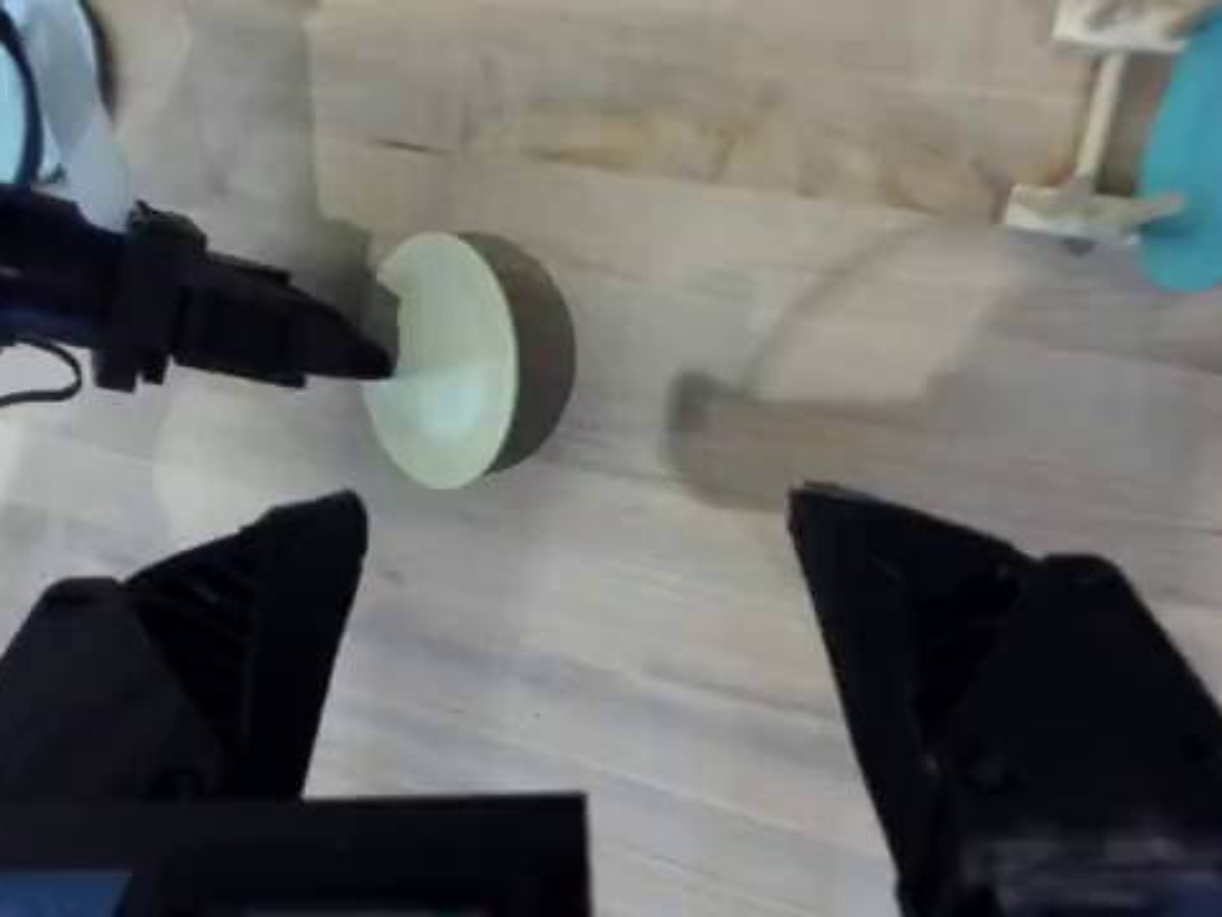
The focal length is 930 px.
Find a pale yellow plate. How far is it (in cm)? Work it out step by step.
Pixel: (439, 408)
Edge pixels: (441, 235), (441, 487)
Size in the image = 487 - 235 = 252 px
True size ≈ 11.1 cm
Distance from the camera = focal length * true size / size in the image = 930 * 11.1 / 252 = 41.0 cm
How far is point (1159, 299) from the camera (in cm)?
35.5
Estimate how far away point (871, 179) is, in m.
0.380
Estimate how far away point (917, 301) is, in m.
0.380
